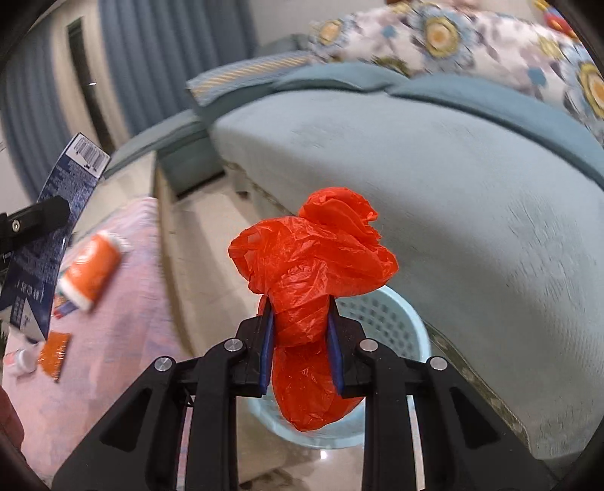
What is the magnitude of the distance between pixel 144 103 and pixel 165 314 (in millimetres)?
2316

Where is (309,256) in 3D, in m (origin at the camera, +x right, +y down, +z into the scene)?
(0.004, 0.005, 0.103)

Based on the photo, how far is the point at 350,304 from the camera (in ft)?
1.334

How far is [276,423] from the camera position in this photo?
23.0cm

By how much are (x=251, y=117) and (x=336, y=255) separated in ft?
2.470

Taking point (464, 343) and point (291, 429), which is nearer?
point (291, 429)

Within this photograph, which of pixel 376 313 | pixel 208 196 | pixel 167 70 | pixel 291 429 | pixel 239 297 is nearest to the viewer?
pixel 291 429

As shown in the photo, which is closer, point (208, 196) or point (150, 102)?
point (208, 196)

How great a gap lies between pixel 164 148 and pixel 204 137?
0.240 m

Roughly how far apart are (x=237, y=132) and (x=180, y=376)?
75.5 centimetres

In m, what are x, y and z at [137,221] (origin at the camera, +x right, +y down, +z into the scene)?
(-0.310, -0.044, 0.358)

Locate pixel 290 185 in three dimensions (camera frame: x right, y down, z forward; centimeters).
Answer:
(-2.6, -13.6, 51.7)

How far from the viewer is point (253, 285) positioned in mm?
115

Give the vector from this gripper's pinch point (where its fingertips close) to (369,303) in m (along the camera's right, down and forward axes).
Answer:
(0.115, 0.063, 0.251)

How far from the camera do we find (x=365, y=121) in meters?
0.421

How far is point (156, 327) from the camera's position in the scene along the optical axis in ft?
0.649

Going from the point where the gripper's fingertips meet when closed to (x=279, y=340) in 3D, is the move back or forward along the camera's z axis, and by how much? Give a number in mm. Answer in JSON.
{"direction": "back", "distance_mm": 30}

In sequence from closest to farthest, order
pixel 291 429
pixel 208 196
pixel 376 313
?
pixel 291 429
pixel 376 313
pixel 208 196

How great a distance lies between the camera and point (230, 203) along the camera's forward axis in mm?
1133

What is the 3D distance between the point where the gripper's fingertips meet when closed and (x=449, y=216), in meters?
0.204

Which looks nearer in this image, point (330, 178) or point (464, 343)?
point (464, 343)

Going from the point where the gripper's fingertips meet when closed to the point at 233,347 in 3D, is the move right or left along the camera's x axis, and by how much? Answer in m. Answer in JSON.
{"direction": "left", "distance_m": 0.025}

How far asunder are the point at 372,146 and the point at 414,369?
0.356 metres

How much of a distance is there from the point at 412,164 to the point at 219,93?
1003 millimetres

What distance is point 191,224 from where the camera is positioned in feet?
3.496

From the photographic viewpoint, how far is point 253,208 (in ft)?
3.435

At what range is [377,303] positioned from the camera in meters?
0.367
